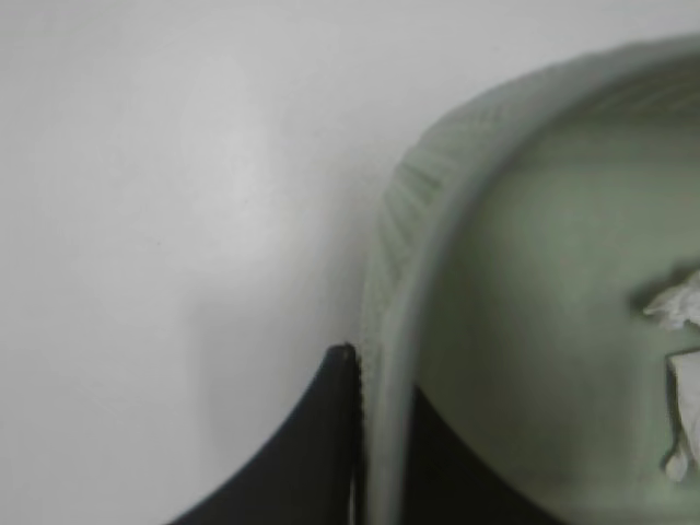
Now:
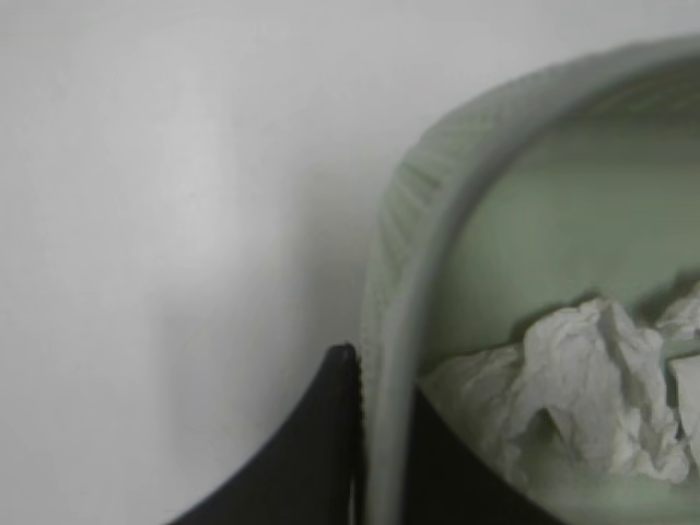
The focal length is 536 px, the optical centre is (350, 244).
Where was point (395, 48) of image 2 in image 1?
[441, 41]
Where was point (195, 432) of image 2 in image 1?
[255, 429]
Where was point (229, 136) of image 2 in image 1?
[279, 138]
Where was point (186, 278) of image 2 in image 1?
[242, 279]
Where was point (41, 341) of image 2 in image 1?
[108, 343]
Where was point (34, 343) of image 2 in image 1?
[102, 346]
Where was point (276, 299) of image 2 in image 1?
[329, 297]
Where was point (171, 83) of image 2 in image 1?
[222, 89]
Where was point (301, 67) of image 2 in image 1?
[347, 65]
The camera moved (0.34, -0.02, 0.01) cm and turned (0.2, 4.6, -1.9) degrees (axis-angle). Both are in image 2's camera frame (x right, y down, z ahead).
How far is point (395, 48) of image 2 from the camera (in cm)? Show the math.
Same point in image 1: (441, 41)
Lens distortion: small
Without the rotation = (441, 41) rotated by (-0.2, -4.6, 1.9) degrees = (404, 48)
Disparity in x = 404 - 395 = 9 px, too small to triangulate
Depth by eye ≈ 22.5 cm
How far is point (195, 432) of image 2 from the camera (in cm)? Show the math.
Same point in image 1: (255, 429)
Lens distortion: small
Without the rotation = (255, 429) rotated by (-0.2, -4.6, 1.9) degrees = (203, 430)
Disparity in x = 203 - 195 = 8 px, too small to triangulate
Depth by eye ≈ 23.1 cm
